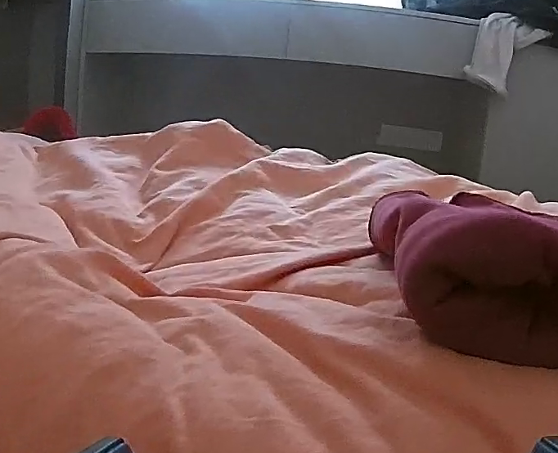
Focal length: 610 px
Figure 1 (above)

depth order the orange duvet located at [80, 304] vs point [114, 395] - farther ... The orange duvet located at [80, 304].
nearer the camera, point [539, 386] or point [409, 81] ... Point [539, 386].
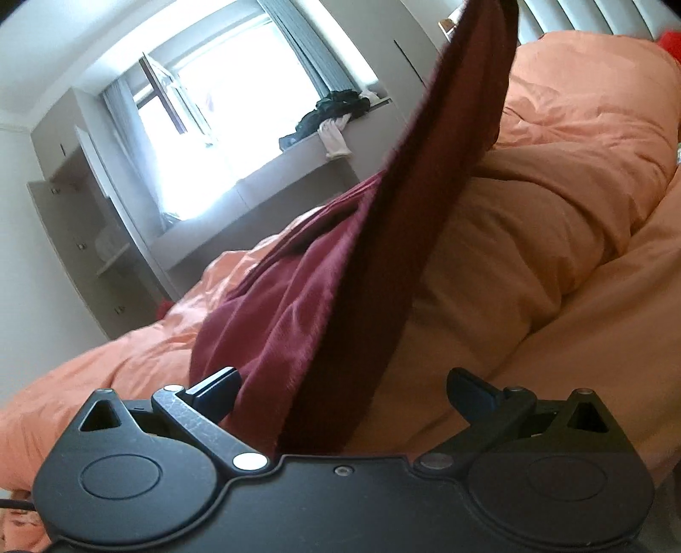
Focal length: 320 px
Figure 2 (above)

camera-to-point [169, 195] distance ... 207 centimetres.
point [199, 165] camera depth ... 230 centimetres.
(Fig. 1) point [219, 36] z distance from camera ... 198 centimetres.
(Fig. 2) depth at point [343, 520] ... 5 centimetres.
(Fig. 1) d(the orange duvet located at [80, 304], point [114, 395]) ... 7 centimetres.
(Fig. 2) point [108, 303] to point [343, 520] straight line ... 246 centimetres.
